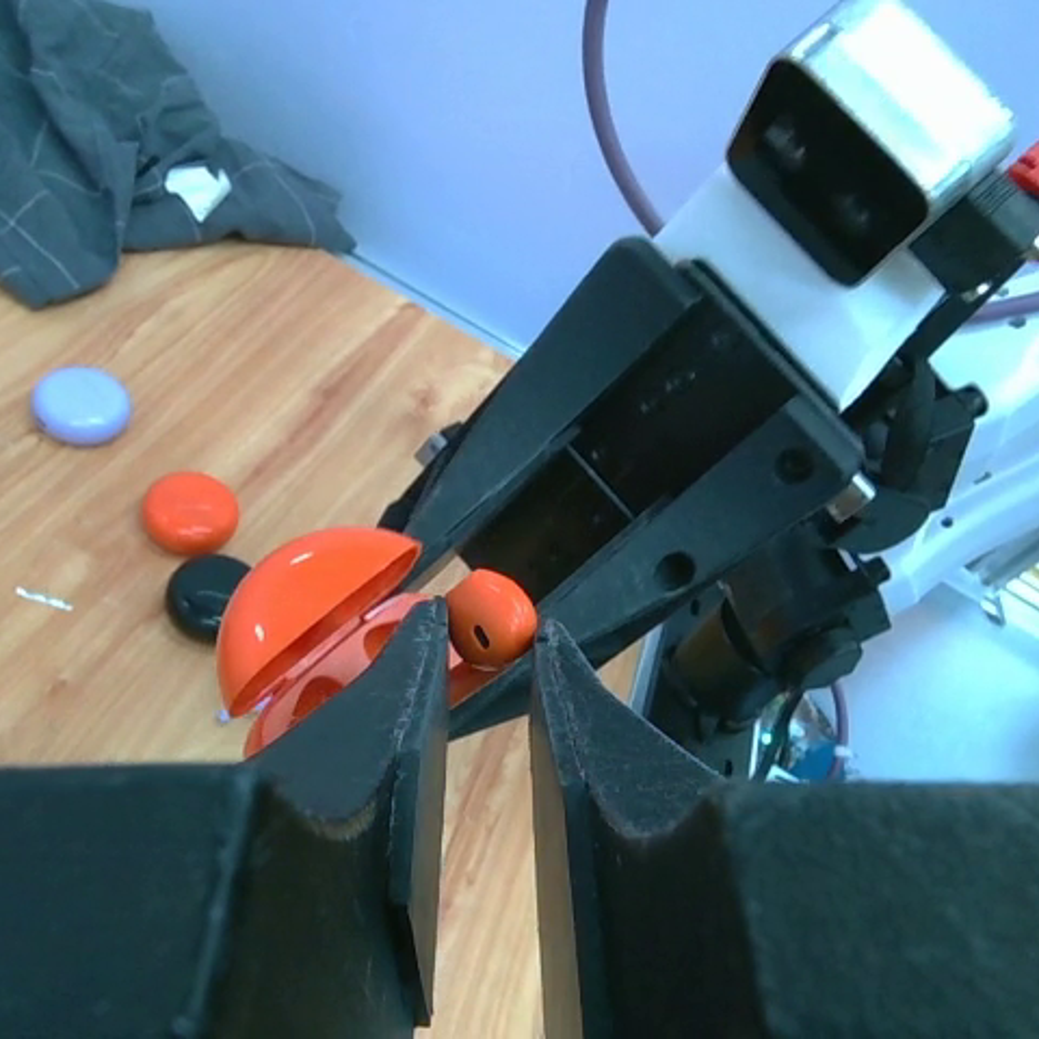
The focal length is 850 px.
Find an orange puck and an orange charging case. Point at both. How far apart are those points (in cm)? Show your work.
Orange puck: at (189, 507), depth ≈ 44.1 cm
Orange charging case: at (314, 611), depth ≈ 14.1 cm
Difference in the image plane ≈ 13.1 cm
Depth difference = 44.1 - 14.1 = 30.0 cm
Total distance = √(difference in the image plane² + depth difference²) = √(13.1² + 30.0²) = 32.7 cm
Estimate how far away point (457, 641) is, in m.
0.143
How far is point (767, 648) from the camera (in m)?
0.424
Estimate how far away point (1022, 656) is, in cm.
70.7
